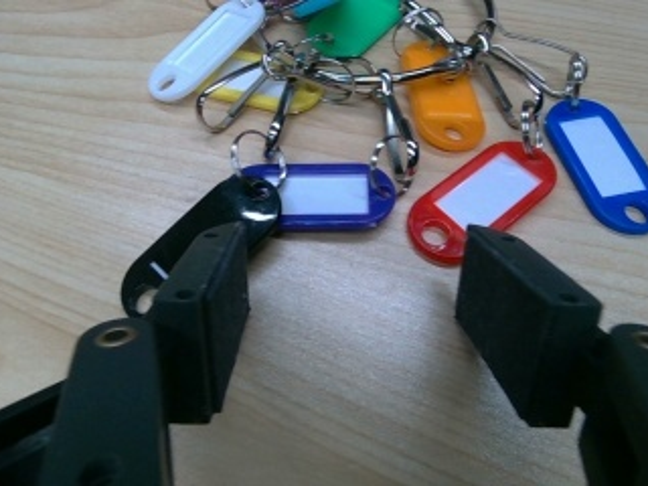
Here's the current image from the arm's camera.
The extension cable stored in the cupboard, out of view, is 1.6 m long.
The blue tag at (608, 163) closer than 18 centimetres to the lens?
Yes
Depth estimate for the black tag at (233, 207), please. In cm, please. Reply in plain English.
The estimated depth of the black tag at (233, 207) from the camera is 11.5 centimetres.
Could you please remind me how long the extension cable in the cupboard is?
The extension cable is 1.6 m long.
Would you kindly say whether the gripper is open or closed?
The gripper is open.
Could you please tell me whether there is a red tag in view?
Yes, there is a red tag in view.
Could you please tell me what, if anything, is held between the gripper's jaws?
Nothing at all
